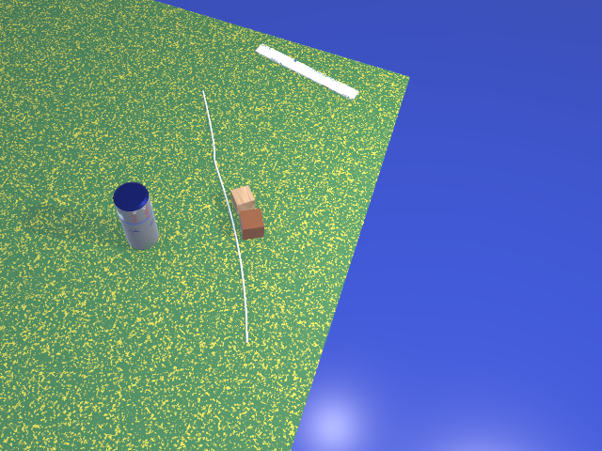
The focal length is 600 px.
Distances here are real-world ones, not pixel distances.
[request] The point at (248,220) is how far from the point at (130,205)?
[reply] 20.5 centimeters
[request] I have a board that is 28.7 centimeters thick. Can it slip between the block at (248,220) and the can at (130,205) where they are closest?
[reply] no
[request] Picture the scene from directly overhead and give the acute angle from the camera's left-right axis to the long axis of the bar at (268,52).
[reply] 31°
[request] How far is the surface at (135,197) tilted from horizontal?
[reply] 0°
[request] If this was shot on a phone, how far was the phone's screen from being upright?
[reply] 60°
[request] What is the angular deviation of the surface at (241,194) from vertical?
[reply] 90°
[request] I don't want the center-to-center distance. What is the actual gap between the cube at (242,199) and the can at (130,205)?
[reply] 13.8 centimeters
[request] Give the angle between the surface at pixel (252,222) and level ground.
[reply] 0°
